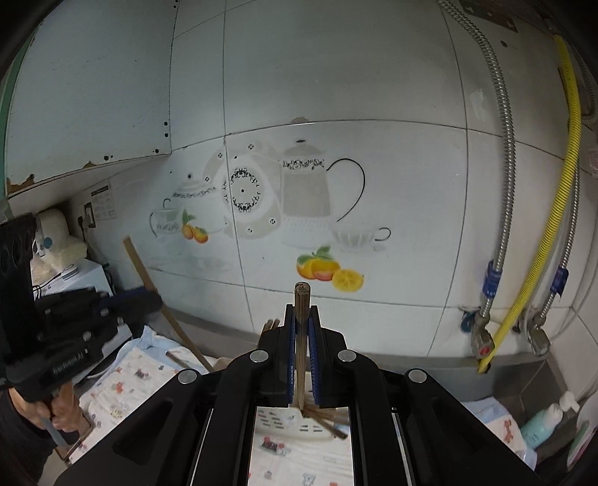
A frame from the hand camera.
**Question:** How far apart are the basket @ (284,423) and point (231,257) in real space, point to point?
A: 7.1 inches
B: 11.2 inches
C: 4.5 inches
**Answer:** B

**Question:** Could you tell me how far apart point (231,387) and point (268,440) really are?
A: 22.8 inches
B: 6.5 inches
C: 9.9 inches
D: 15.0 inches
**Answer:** D

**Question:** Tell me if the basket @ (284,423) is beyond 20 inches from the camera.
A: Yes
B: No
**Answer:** B

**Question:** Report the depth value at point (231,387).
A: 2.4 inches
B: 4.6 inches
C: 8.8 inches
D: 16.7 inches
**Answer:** A

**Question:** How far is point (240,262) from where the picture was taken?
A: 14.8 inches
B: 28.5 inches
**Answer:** A

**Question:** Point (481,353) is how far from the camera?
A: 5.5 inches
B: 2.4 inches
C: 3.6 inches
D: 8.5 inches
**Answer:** D

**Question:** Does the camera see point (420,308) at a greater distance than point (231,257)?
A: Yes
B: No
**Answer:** B

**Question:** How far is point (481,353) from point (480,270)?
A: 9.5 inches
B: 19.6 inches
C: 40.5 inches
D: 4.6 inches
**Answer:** D

